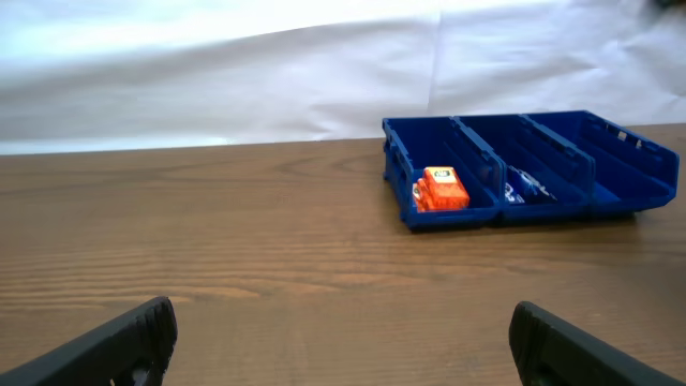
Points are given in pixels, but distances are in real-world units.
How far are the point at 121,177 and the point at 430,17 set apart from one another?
0.514 m

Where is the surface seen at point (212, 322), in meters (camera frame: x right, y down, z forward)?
(-0.104, 0.108, 0.293)

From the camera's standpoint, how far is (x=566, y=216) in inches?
15.16

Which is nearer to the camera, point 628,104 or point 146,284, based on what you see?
point 146,284

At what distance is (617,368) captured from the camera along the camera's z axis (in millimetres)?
61

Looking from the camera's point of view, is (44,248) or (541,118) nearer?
(44,248)

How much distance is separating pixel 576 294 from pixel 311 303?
0.240 metres

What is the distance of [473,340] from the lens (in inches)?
10.84

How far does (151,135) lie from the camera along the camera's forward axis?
1.887 ft

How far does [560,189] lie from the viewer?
0.396m

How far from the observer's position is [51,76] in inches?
20.36

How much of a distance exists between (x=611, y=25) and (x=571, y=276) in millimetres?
454

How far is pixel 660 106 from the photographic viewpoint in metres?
0.623

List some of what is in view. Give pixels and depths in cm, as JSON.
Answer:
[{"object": "blue tray", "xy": [643, 176], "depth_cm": 39.5}]

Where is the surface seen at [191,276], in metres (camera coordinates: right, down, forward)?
(-0.141, 0.080, 0.339)

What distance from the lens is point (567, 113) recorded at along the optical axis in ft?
1.579

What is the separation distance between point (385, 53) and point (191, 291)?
0.429m

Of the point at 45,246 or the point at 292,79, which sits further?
the point at 292,79
